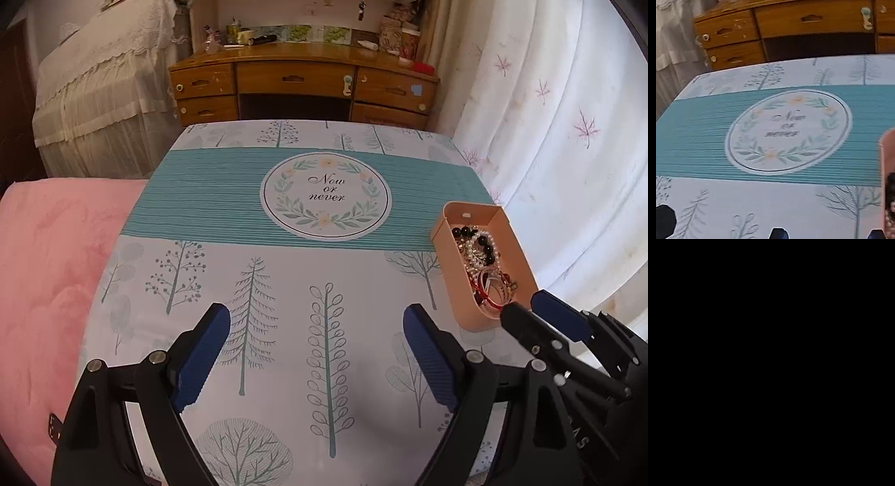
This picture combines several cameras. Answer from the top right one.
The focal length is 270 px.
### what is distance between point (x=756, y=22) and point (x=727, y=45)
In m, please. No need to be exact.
0.2

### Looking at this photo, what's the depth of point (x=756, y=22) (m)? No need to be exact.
1.4

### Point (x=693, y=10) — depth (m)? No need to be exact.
1.7

